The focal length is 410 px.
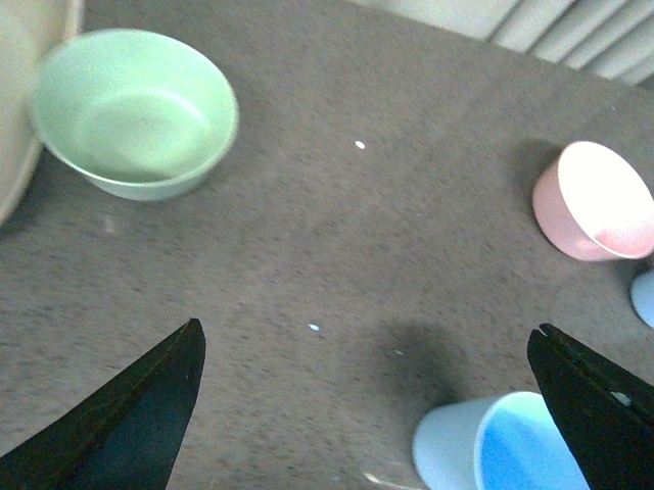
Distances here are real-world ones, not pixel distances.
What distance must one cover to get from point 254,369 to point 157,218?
0.407 feet

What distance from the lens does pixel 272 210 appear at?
31.8 centimetres

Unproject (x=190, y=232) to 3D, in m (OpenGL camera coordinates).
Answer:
(-0.096, 0.013, -0.289)

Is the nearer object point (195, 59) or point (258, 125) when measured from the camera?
point (195, 59)

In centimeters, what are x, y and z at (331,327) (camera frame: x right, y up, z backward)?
(0.4, -5.5, -29.6)

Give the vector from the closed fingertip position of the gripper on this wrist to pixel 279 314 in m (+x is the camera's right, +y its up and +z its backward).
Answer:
(-0.042, -0.024, -0.185)

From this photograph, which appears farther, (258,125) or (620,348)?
(620,348)

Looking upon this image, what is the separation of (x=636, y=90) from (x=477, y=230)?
41.9cm

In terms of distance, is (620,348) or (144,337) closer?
(144,337)

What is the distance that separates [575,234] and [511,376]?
146mm

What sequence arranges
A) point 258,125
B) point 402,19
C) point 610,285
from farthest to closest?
point 402,19 → point 610,285 → point 258,125

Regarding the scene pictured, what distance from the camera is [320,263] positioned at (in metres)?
0.313

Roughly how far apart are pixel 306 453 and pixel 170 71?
0.285m

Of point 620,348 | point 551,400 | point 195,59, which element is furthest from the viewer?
point 620,348

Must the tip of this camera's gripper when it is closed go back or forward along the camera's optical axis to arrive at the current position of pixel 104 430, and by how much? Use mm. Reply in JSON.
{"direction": "back", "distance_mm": 37}

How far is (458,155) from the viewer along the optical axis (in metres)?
0.411

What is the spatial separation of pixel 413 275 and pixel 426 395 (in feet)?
0.310

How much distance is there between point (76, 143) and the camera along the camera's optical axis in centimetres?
27.1

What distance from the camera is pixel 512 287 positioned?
36.2 cm

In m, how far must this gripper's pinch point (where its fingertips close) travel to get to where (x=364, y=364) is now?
0.201

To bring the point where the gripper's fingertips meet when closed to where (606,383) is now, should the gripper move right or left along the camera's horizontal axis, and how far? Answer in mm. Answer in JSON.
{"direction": "right", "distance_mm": 44}

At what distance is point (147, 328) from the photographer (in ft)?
0.841

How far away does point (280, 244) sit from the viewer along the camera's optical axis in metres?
0.309

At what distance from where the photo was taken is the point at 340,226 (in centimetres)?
33.3

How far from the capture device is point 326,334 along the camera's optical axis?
293 millimetres

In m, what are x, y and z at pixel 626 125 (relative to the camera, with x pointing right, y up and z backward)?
(0.395, 0.166, -0.531)

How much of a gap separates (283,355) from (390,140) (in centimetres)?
22.8
